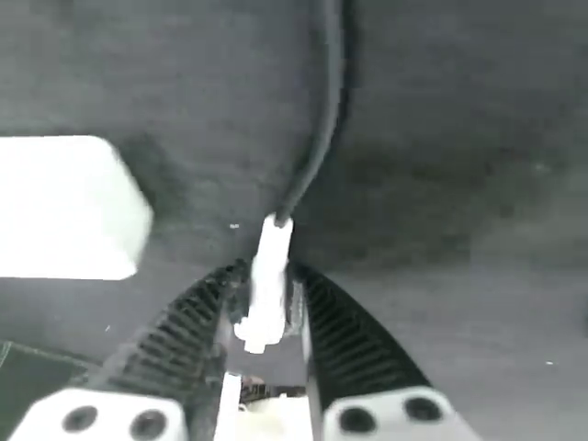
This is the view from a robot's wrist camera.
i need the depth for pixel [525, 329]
15.1 cm
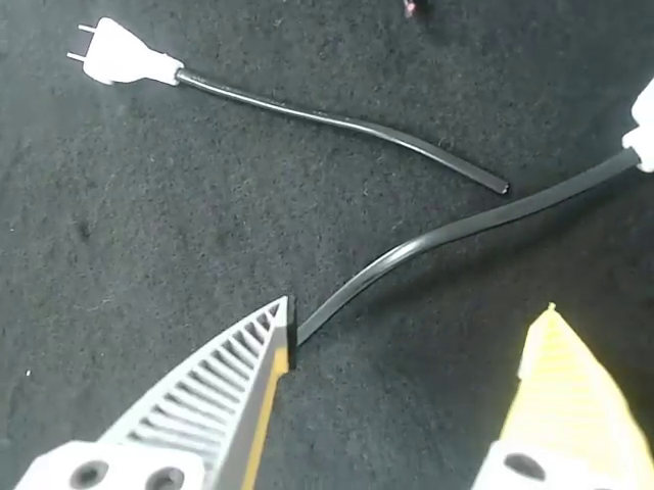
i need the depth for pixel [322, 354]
15.4 cm
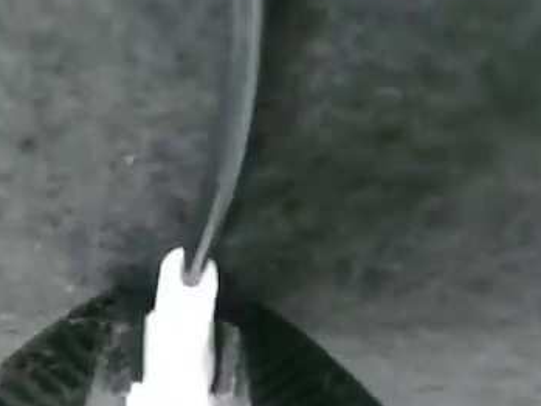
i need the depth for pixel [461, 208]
9.1 cm
